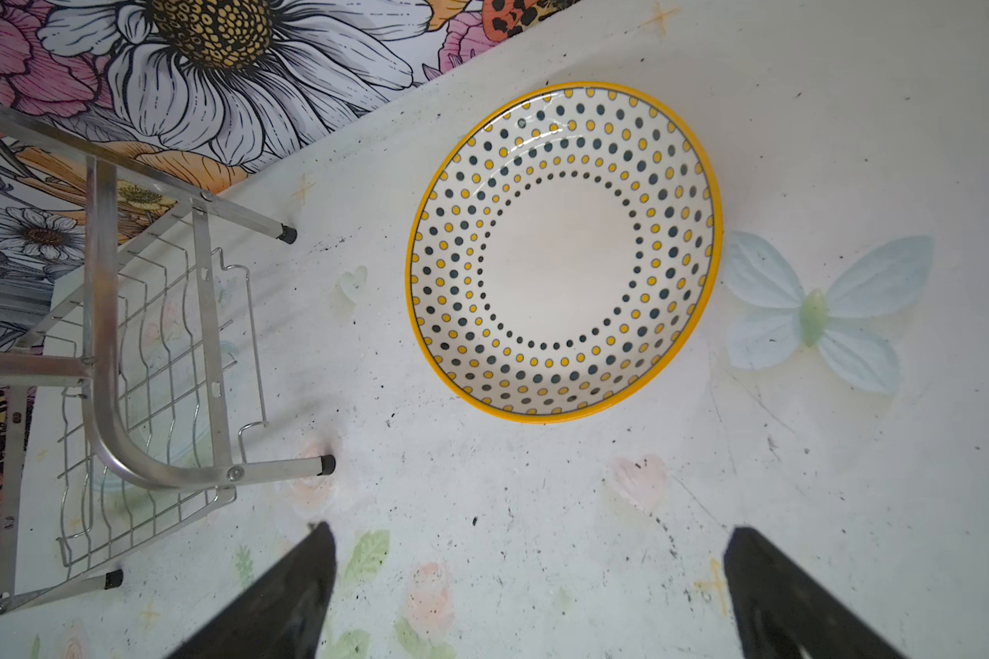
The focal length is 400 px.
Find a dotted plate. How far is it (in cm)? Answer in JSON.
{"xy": [568, 228], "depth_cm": 27.4}
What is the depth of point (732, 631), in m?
0.224
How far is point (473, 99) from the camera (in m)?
0.367
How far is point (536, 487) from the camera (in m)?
0.278
